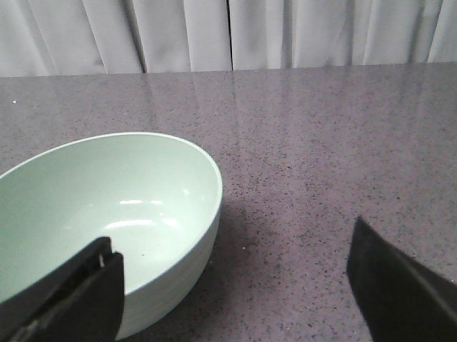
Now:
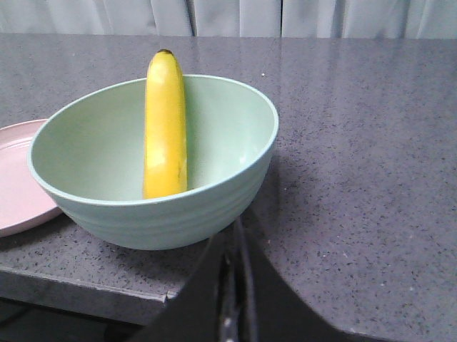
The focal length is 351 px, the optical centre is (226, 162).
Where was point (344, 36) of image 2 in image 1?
[294, 66]
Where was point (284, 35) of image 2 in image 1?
[236, 68]
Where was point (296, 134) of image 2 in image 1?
[253, 180]
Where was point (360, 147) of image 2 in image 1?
[317, 191]
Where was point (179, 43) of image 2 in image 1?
[129, 82]
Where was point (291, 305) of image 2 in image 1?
on the gripper
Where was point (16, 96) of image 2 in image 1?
out of view
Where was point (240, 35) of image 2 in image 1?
[192, 70]
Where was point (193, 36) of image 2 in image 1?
[143, 73]
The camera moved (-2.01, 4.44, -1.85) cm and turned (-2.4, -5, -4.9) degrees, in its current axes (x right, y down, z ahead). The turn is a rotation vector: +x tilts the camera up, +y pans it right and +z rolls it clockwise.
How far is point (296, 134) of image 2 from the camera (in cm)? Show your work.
Same point in image 1: (253, 180)
Lens distortion: small
Corrected for the turn = (253, 180) rotated by (2.4, 5, 4.9) degrees = (283, 169)
Disparity in y = 169 − 134 = 35 px
Pixels from centre = 169 − 162 = 7 px
Depth = (focal length × move down − pixels from centre × move ahead) / disparity = (351 × 4.44 − 7 × (-1.85)) / 35 = (1558.44 − (-12.95)) / 35 = 1571.39 / 35 = 44.9 cm
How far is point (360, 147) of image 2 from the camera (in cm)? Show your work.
Same point in image 1: (317, 191)
Lens distortion: small
Corrected for the turn = (317, 191) rotated by (2.4, 5, 4.9) degrees = (348, 186)
Disparity in y = 186 − 147 = 39 px
Pixels from centre = 186 − 162 = 24 px
Depth = (focal length × move down − pixels from centre × move ahead) / disparity = (351 × 4.44 − 24 × (-1.85)) / 39 = (1558.44 − (-44.4)) / 39 = 1602.84 / 39 = 41.1 cm
